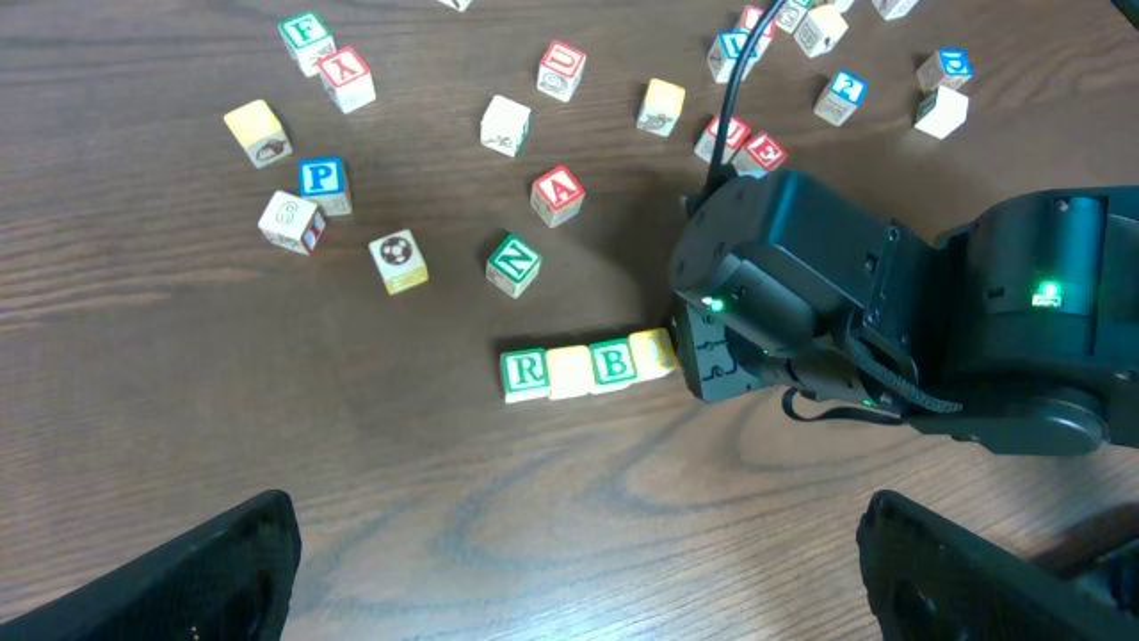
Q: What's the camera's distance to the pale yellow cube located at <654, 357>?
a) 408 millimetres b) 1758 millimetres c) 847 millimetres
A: a
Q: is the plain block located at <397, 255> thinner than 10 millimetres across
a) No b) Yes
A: a
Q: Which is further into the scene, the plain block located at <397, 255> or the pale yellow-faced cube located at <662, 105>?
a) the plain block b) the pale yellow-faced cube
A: b
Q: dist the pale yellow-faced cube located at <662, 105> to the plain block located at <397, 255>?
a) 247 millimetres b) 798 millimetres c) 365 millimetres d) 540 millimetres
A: a
